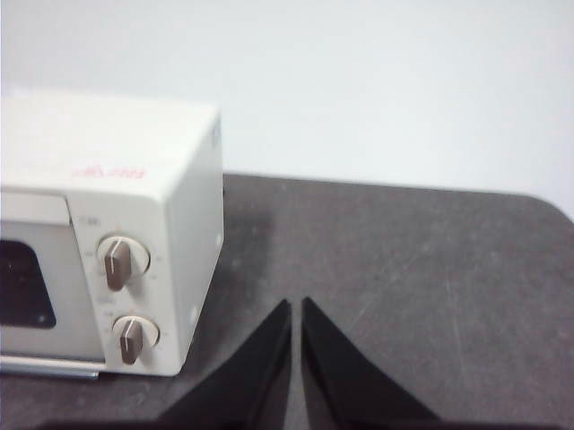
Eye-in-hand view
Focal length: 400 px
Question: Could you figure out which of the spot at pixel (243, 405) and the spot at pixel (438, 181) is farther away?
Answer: The spot at pixel (438, 181).

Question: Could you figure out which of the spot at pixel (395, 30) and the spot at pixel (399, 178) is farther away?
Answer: The spot at pixel (399, 178).

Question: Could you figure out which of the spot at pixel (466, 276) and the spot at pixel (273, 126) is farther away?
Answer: The spot at pixel (273, 126).

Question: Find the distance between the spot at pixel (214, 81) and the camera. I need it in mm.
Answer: 695 millimetres.

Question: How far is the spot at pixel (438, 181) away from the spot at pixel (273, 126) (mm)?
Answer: 335 millimetres.

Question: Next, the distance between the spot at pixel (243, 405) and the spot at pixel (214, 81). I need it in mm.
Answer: 689 millimetres.

